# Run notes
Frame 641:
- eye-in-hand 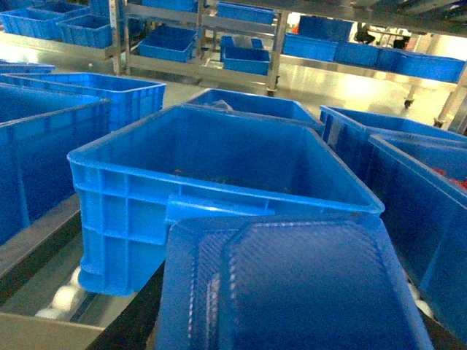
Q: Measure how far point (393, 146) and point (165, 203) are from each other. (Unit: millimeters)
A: 482
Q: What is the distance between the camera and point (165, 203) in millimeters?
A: 274
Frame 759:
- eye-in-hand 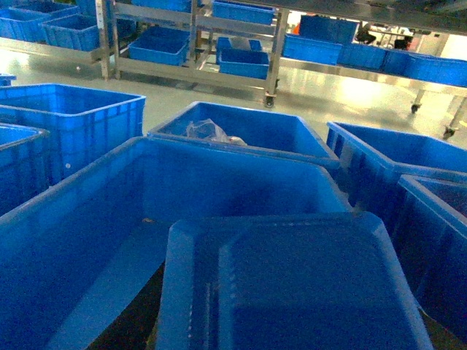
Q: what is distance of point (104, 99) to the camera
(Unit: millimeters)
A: 949
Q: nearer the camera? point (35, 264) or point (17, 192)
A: point (35, 264)
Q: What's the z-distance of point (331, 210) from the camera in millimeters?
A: 392
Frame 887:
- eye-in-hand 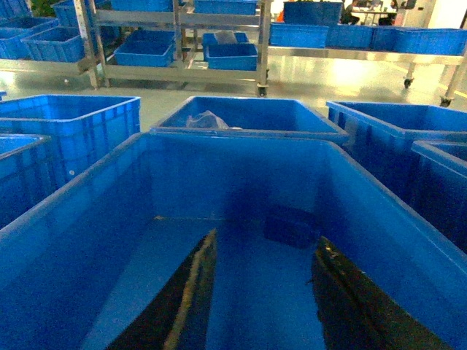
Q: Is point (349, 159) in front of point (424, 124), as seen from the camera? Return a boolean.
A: true
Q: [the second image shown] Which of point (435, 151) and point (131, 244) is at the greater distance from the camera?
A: point (435, 151)
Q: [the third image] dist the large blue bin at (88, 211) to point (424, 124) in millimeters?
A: 1014
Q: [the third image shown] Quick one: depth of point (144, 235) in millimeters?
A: 479
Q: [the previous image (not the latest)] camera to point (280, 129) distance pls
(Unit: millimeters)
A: 957
